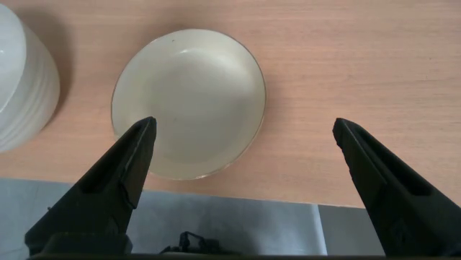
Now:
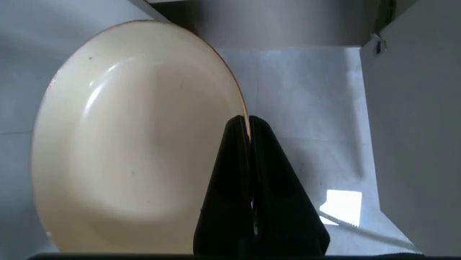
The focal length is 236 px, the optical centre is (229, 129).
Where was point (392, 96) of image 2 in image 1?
[338, 234]
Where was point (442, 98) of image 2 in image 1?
[358, 250]
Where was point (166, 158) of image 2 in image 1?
out of view
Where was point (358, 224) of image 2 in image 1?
out of view
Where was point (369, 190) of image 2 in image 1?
out of view
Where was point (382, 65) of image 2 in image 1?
[331, 211]
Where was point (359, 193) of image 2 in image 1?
out of view
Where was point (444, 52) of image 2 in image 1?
[354, 225]
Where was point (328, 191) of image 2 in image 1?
out of view
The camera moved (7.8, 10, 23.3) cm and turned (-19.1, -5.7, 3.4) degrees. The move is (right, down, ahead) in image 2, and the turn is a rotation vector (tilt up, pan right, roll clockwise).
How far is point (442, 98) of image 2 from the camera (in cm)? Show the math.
Same point in image 1: (358, 250)
Lens distortion: small
With the camera's turn undone = (358, 250) rotated by (19.1, 5.7, -3.4) degrees = (380, 159)
Parallax in x = 380 - 442 = -62 px
Pixels from centre = 380 - 229 = 151 px
Depth = (focal length · move right - pixels from centre · move ahead) / parallax = (236 · 7.8 - 151 · 23.3) / (-62) = (1840.8 - 3518.3) / (-62) = -1677.5 / (-62) = 27.1 cm
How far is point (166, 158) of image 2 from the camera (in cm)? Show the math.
Same point in image 1: out of view, so can't triangulate
Estimated depth ≈ 16.5 cm
